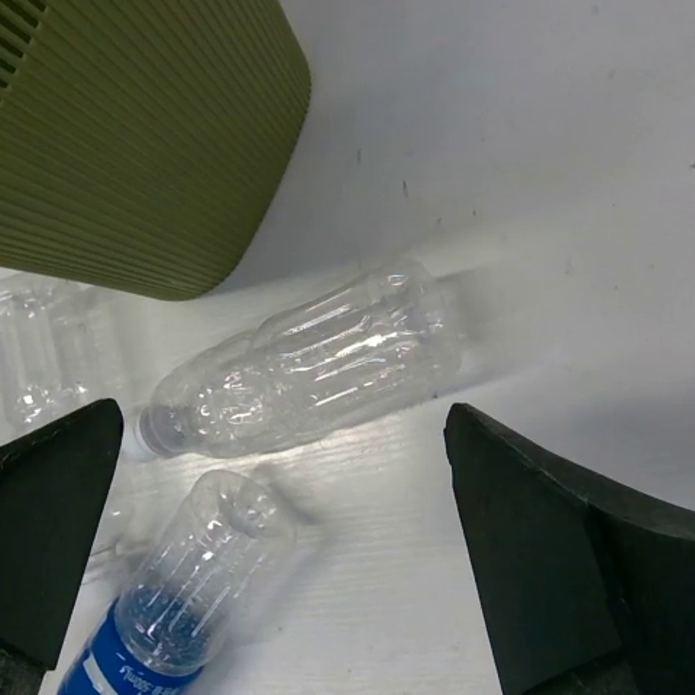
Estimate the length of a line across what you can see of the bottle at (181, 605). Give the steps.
Physical span: about 6.1 cm
Endpoints: (135, 573), (225, 635)
Apparent span = sqrt((225 - 135)^2 + (635 - 573)^2) = 109 px
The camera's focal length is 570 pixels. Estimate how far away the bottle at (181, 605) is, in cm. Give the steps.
Distance = focal length * physical span / apparent span = 570 * 6.1 / 109 = 31.9 cm
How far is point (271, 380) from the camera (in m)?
0.284
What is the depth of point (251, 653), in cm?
33.2
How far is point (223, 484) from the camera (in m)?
0.314
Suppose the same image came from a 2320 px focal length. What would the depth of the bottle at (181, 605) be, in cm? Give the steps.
Distance = focal length * physical span / apparent span = 2320 * 6.1 / 109 = 129.8 cm
